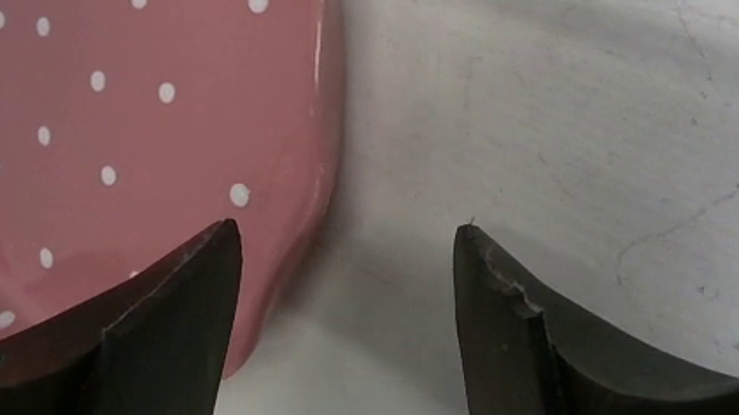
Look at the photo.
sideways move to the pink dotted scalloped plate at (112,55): Left 74 mm.
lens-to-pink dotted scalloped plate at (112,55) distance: 208 mm.
